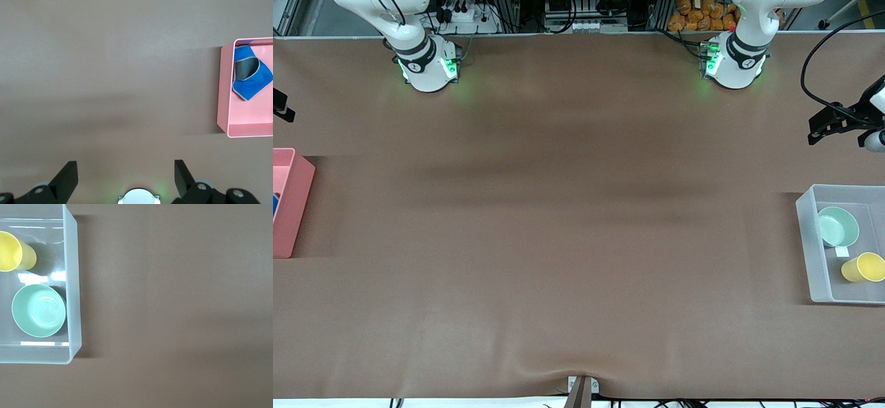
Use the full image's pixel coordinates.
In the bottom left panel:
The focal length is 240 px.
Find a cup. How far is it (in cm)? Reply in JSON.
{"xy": [4, 250], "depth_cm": 51.5}
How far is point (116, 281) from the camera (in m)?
0.562
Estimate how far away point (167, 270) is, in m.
0.558
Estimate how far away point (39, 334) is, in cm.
54.7
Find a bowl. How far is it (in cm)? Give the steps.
Location: (37, 310)
Edges: (39, 284), (39, 337)
Apparent size = 337 − 284 = 53 px
Physical size ≈ 12.1 cm
Depth = focal length × physical size ÷ apparent size = 240 × 12.1 ÷ 53 = 54.8 cm
